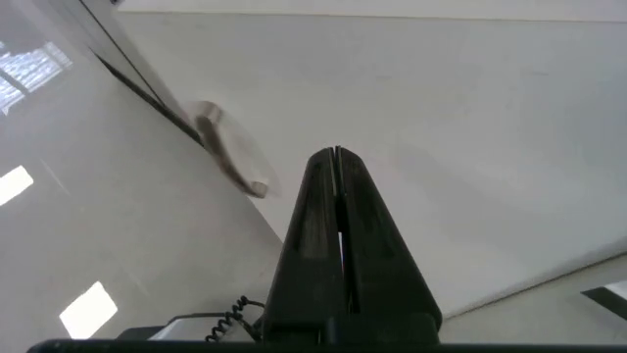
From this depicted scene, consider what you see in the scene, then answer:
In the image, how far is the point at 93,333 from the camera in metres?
0.895

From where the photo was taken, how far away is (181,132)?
1149 mm

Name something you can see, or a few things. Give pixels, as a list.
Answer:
- door handle [217, 153]

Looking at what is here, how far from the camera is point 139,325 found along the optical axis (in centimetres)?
87.6
